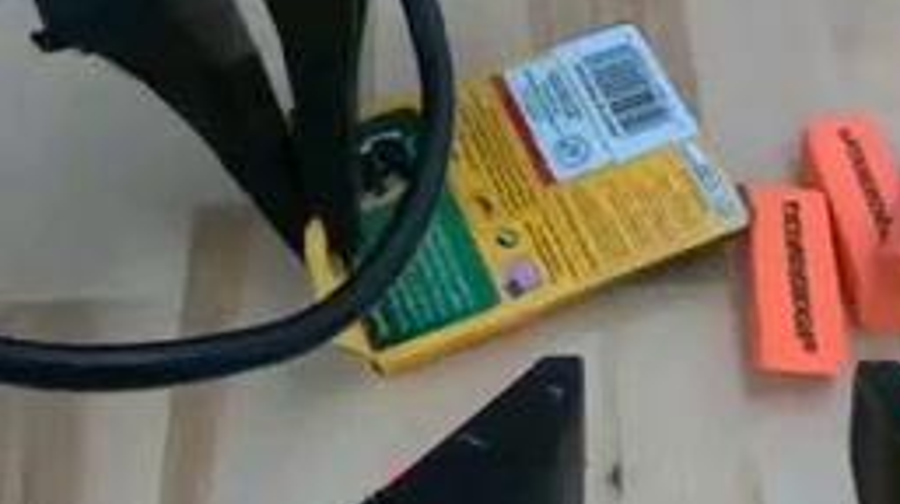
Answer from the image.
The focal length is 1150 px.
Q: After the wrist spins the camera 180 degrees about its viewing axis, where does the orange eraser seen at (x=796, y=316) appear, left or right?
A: left
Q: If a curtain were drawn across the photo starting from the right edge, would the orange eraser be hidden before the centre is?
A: yes
